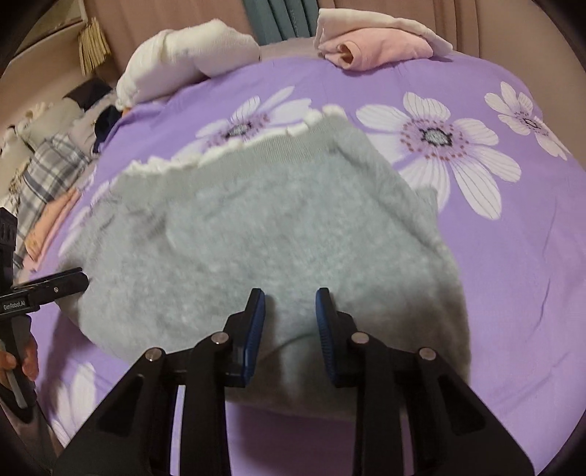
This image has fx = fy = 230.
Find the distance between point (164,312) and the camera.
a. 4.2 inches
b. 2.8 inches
a. 4.2 inches
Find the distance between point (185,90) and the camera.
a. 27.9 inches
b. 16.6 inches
b. 16.6 inches
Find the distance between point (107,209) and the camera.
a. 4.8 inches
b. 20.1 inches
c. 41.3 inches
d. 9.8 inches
d. 9.8 inches
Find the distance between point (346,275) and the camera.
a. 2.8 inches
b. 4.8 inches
b. 4.8 inches
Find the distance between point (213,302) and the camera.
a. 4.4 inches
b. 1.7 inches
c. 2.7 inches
a. 4.4 inches
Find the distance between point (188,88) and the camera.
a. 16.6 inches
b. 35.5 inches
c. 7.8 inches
a. 16.6 inches
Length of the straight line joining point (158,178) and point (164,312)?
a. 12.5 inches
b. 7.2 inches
b. 7.2 inches
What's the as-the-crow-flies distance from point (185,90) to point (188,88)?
0.3 inches
